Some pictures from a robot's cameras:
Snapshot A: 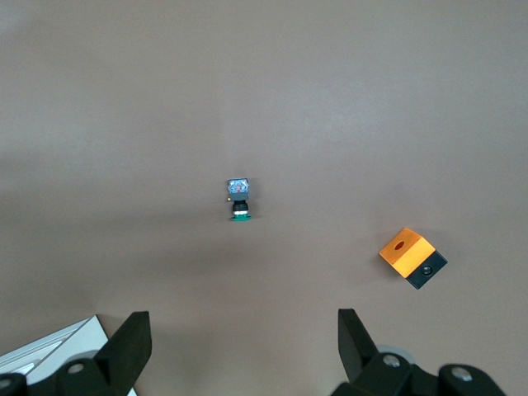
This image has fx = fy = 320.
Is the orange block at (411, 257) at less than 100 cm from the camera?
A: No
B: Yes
B
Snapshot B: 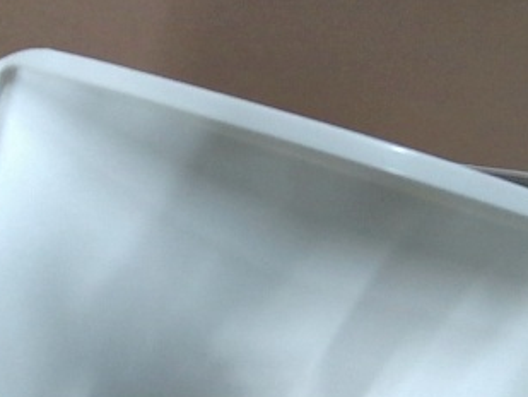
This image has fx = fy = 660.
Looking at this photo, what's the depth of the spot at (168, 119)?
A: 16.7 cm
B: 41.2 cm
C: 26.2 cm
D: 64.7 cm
A
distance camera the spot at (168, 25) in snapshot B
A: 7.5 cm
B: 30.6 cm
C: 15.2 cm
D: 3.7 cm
B
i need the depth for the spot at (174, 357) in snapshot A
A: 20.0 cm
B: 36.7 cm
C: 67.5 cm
C
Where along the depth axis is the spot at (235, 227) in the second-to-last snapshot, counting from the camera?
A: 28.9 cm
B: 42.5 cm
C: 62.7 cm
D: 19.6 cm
C
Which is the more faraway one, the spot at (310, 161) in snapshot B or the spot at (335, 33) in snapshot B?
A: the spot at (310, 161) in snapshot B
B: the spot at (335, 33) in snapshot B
B
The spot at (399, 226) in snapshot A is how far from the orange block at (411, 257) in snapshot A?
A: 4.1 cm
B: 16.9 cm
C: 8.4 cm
C
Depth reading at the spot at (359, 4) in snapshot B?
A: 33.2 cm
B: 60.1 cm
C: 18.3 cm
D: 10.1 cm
A
